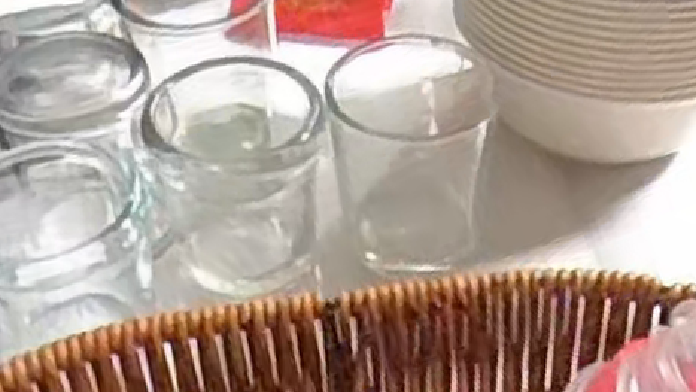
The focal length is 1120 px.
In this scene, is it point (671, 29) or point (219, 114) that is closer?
point (671, 29)

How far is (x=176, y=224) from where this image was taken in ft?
1.215

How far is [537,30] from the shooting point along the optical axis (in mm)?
383

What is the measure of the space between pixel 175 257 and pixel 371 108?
0.085m

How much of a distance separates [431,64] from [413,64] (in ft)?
0.037

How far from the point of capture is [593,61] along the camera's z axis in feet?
1.239

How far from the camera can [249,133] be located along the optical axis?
0.416 meters

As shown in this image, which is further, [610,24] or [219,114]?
[219,114]

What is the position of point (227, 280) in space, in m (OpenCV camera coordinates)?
(-0.040, 0.028, 0.378)

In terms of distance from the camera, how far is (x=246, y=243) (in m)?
0.394

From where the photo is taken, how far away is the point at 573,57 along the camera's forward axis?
38.1 centimetres

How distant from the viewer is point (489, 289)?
28.3cm

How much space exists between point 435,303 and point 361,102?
0.418ft

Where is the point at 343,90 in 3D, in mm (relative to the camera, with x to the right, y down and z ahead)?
(-2, -37, 395)

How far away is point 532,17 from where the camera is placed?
0.382 metres

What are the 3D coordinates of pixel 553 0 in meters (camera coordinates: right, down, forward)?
(0.070, -0.066, 0.376)

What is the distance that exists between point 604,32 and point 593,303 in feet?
0.400

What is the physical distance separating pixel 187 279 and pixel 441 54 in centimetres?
11.3

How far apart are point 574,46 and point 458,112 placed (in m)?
0.046

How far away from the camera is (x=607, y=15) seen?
370 mm
